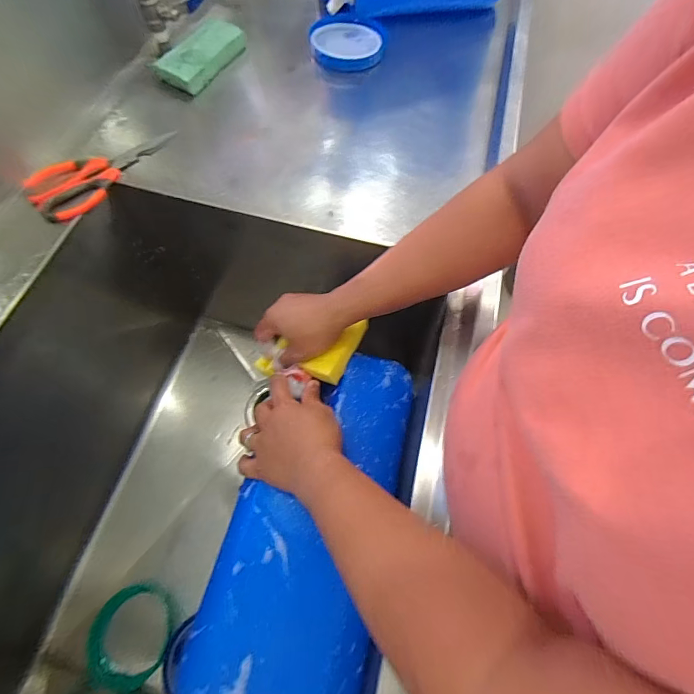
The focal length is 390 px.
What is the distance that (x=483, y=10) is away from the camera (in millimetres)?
680

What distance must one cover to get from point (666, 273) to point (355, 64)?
0.629 m

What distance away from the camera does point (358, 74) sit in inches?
23.90

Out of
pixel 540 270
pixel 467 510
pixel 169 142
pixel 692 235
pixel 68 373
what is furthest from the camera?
pixel 68 373

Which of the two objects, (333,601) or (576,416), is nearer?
(576,416)

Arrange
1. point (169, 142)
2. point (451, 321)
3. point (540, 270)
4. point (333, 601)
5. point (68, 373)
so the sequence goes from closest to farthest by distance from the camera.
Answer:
point (540, 270) < point (333, 601) < point (451, 321) < point (169, 142) < point (68, 373)

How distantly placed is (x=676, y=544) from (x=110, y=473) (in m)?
1.072

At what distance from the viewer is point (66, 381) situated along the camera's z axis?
86.4cm

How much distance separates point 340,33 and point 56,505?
1073 millimetres

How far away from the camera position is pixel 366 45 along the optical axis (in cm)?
62.6

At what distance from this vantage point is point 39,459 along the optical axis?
84.1 cm

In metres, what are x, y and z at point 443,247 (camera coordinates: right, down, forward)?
(0.087, -0.090, 0.348)

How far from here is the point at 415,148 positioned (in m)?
0.549

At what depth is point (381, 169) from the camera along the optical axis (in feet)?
1.726

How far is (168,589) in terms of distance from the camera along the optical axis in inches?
25.34

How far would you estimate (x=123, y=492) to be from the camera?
2.371 ft

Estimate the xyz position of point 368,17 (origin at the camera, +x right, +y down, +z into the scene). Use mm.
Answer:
(36, -557, 642)

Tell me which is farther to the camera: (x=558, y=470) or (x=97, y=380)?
(x=97, y=380)

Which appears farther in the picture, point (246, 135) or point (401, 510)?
point (246, 135)

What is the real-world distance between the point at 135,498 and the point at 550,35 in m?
1.275

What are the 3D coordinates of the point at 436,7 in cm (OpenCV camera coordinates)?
(15.6, -59.2, 66.0)

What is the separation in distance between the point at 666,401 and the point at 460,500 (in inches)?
7.33

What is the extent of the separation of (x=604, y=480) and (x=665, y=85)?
0.561ft
